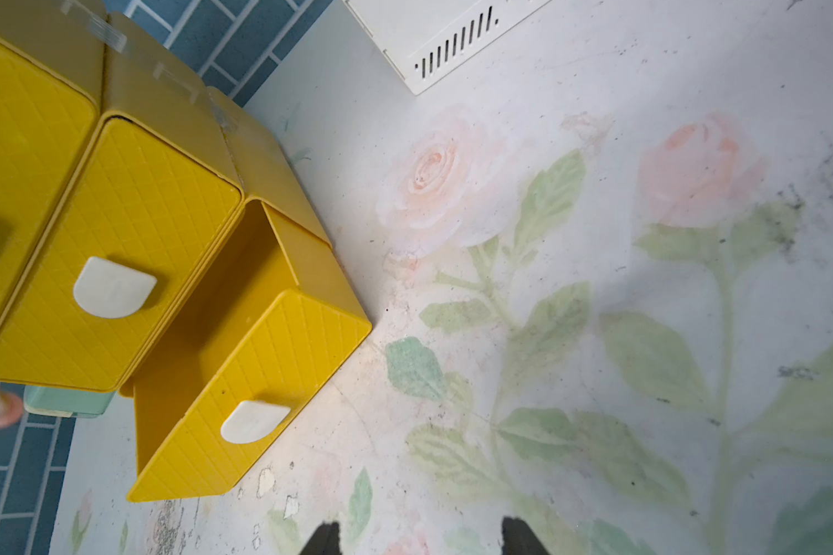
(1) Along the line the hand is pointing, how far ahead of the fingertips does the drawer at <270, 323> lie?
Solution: 11.8 centimetres along the approach axis.
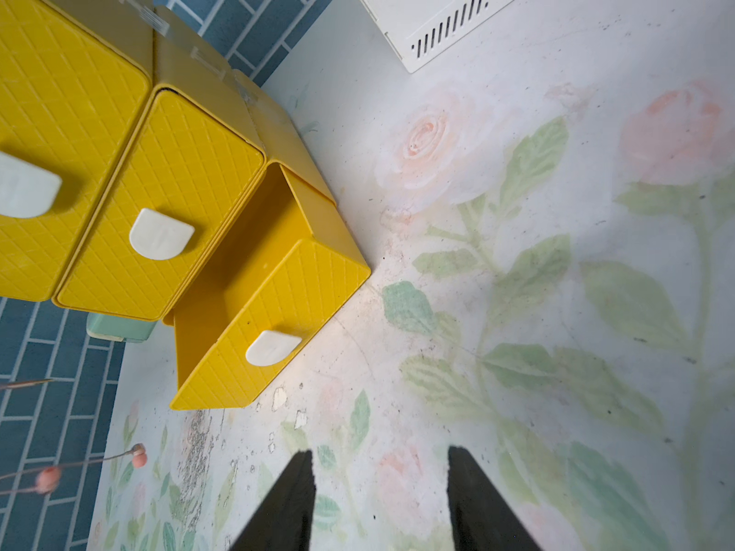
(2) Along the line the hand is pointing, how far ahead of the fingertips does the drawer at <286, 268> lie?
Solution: 12.0 centimetres along the approach axis.
